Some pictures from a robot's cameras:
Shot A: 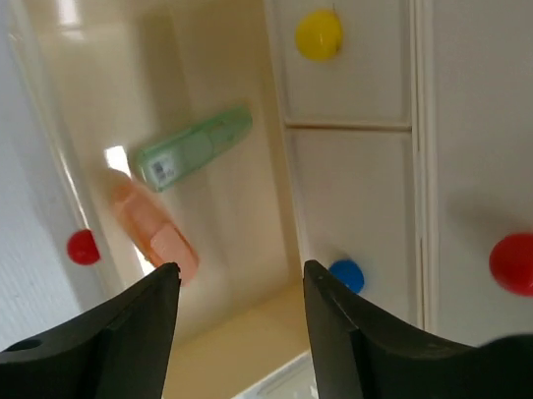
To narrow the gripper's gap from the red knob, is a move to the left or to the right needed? right
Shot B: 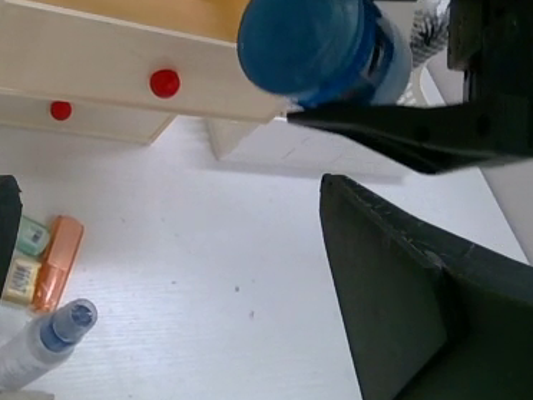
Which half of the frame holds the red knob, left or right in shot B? left
